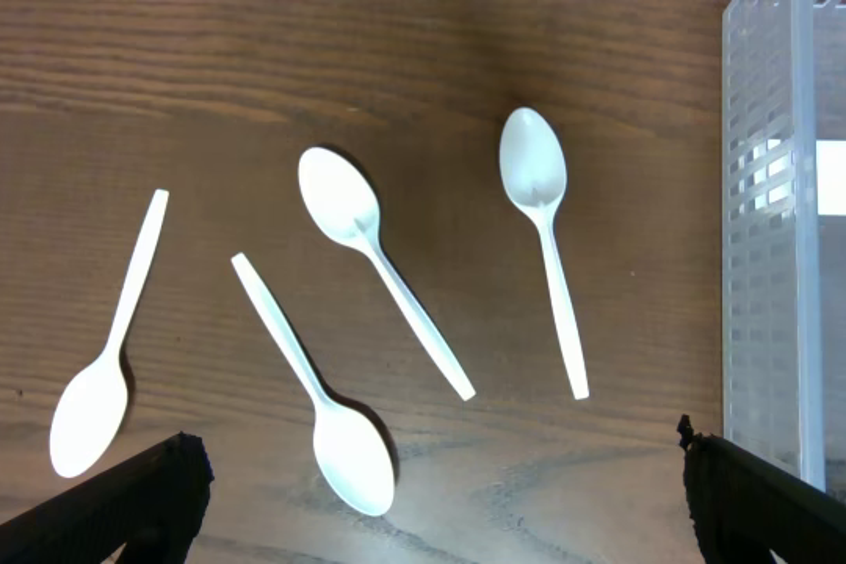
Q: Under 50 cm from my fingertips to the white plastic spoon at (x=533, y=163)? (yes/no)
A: yes
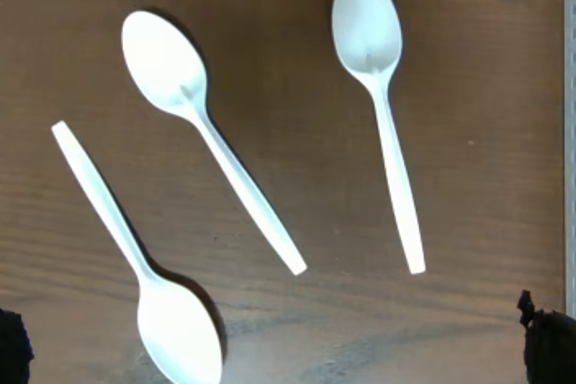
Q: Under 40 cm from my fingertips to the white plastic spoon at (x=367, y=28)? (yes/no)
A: yes
